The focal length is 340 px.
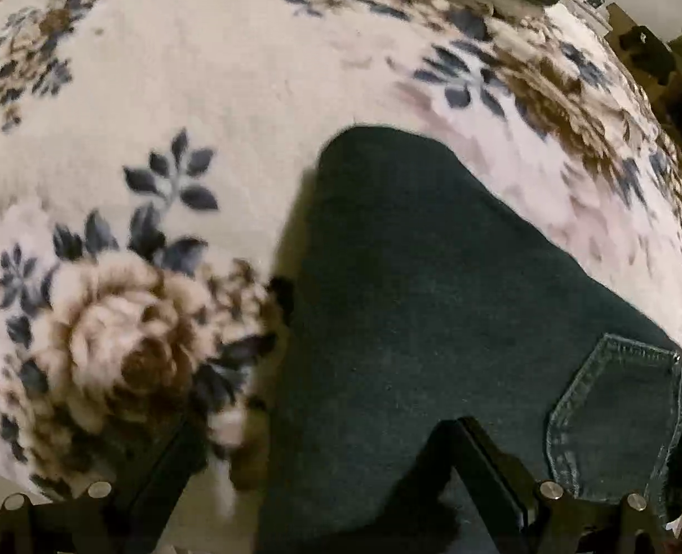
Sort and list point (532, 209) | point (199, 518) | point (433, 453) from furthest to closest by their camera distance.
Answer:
point (532, 209) → point (199, 518) → point (433, 453)

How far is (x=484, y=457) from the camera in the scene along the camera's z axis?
0.269ft

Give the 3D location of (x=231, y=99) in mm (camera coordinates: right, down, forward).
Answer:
(-57, -98, 161)

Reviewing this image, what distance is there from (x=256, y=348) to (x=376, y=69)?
0.599 feet

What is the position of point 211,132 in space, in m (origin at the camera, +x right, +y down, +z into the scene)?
(-0.066, -0.078, 0.159)

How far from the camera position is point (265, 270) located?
171mm

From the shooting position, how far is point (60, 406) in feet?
0.415

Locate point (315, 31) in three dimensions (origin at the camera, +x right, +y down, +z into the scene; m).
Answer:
(-0.015, -0.165, 0.184)

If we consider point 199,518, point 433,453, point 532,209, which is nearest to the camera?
point 433,453

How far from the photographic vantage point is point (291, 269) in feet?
0.567

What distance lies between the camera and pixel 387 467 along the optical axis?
0.324 ft

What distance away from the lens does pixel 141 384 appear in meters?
0.145

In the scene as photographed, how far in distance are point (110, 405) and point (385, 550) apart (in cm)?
14.7

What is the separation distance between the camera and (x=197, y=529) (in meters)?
0.130

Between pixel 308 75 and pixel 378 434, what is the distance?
0.188 meters

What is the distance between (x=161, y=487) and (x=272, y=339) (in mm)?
103

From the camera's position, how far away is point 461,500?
100 mm

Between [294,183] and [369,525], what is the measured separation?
6.17 inches

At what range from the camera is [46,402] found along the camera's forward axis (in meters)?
0.124

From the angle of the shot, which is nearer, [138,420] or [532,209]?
[138,420]

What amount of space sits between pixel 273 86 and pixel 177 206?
0.276 feet

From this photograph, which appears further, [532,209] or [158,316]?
[532,209]

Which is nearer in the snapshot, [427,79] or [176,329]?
[176,329]
